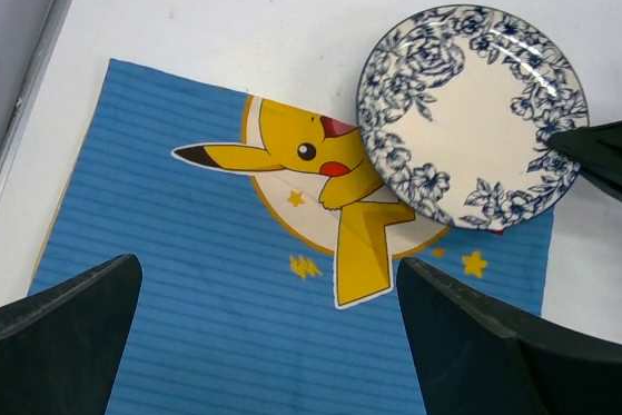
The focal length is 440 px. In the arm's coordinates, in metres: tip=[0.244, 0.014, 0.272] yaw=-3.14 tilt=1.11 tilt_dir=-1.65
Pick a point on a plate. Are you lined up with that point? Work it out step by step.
Plate: at (473, 112)
Where the gripper would land if lowered straight down: (234, 292)
Offset right in the image ≈ 0.210 m
Offset up in the image ≈ 0.162 m
Image right, in the arm's axes = (cos(yaw), sin(yaw)) = (cos(-3.14), sin(-3.14)) = (-1.000, -0.002)
Image up, in the arm's axes = (-sin(yaw), cos(yaw)) = (0.002, -1.000)
Move = offset right × image right + offset up × image up = 0.210 × (-1.000, -0.002) + 0.162 × (0.002, -1.000) = (-0.210, -0.162) m
Goal = tip + move = (0.244, 0.014) + (-0.210, -0.162) = (0.034, -0.148) m
Distance to move = √((-0.210)² + (-0.162)²) = 0.265 m
Lined up (within 0.02 m)? 0.265 ≥ 0.02, so no
